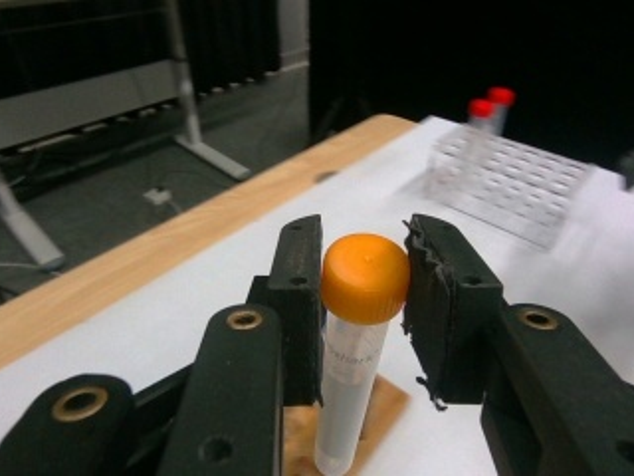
Measure the straight-line distance from the orange-capped tube at (x=355, y=344) to the spot at (x=205, y=405).
(A) 0.05m (B) 0.03m (C) 0.11m (D) 0.01m
A
In this image, which is closer: the spot at (x=413, y=104) or the orange-capped tube at (x=355, y=344)?
(A) the spot at (x=413, y=104) (B) the orange-capped tube at (x=355, y=344)
B
Distance of the spot at (x=205, y=405) from the lens?
(A) 0.09m (B) 0.03m (C) 0.02m (D) 0.05m
D
Is the spot at (x=300, y=38) at less than 1.6m from the camera?
(A) Yes (B) No
B
What's the distance between the spot at (x=40, y=195) and the spot at (x=349, y=215)?
(A) 0.59m (B) 1.60m (C) 0.97m
B
